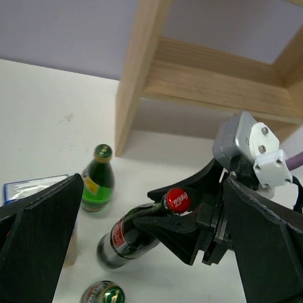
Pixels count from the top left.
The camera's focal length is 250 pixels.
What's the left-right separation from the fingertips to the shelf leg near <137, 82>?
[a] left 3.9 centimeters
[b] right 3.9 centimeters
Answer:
[a]
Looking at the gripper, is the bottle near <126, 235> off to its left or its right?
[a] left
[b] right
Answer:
[a]
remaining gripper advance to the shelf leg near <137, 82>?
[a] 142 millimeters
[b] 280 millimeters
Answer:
[b]
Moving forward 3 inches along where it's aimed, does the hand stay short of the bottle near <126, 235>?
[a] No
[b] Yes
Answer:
[a]
